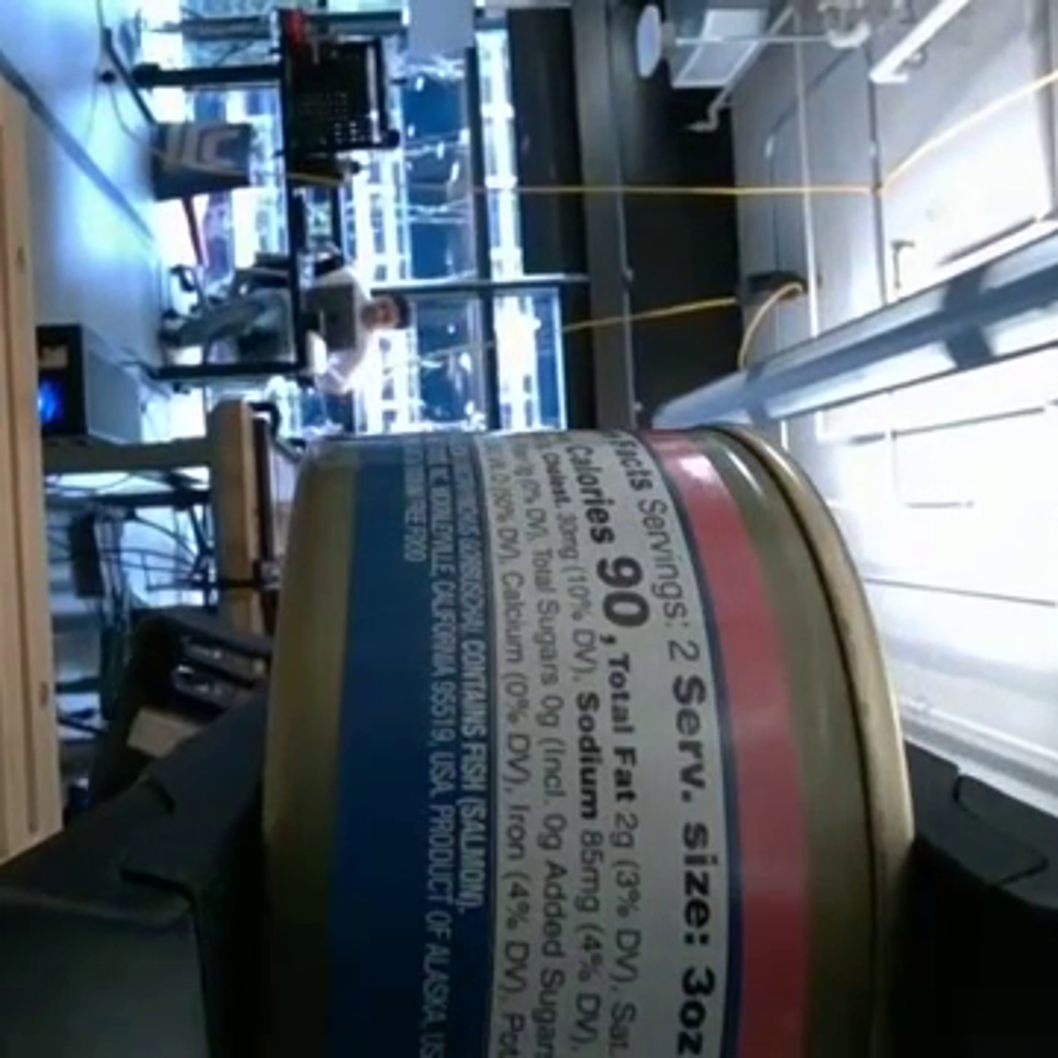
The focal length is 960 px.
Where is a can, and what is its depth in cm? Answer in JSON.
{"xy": [589, 812], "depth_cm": 6.5}
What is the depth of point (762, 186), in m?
4.651
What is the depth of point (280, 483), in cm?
219.4
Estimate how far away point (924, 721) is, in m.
3.629
